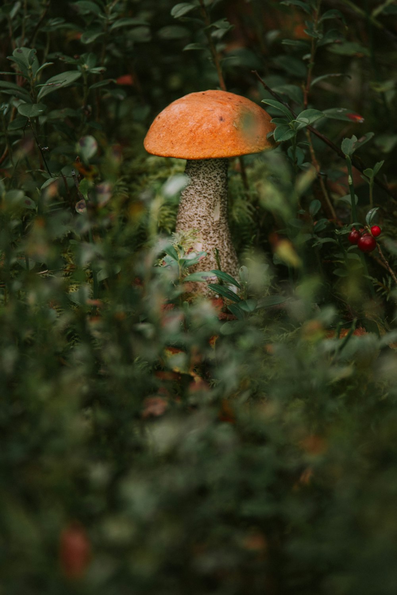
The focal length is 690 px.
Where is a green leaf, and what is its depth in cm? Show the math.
Pixel: (58, 82)
Edge pixels: (37, 95), (79, 72)
Span in pixels = √((79 - 37)² + (95 - 72)²) = 48 px
Real span ≈ 2.4 cm
Depth = focal length · real span / span in pixels = 690 · 2.4 / 48 = 34.5 cm
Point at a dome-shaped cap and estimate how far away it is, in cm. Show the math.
Pixel: (209, 127)
Edge pixels: (147, 133), (273, 125)
Span in pixels = √((273 - 147)² + (133 - 125)²) = 126 px
Real span ≈ 6.0 cm
Depth = focal length · real span / span in pixels = 690 · 6.0 / 126 = 32.9 cm
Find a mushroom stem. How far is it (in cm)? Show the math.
Pixel: (208, 213)
Edge pixels: (201, 159), (216, 267)
Span in pixels = √((216 - 201)² + (267 - 159)²) = 109 px
Real span ≈ 6.0 cm
Depth = focal length · real span / span in pixels = 690 · 6.0 / 109 = 38.0 cm
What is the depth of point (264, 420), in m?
0.241
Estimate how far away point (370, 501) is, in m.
0.220
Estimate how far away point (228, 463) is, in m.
0.233
